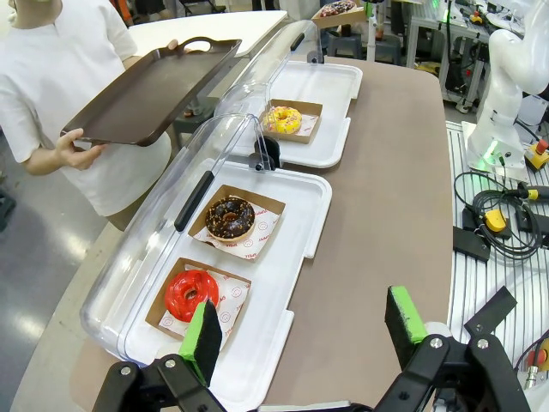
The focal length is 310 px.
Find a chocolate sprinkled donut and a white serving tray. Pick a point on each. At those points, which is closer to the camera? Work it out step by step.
Chocolate sprinkled donut: at (232, 216), depth ~ 57.1 cm
White serving tray: at (250, 354), depth ~ 44.0 cm
Depths: 44.0 < 57.1
Closer: white serving tray
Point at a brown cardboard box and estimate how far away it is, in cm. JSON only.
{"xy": [305, 107], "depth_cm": 76.5}
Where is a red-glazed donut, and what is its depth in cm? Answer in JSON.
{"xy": [191, 287], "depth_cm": 48.5}
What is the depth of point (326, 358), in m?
0.431
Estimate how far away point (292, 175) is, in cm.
62.5
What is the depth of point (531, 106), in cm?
152.5
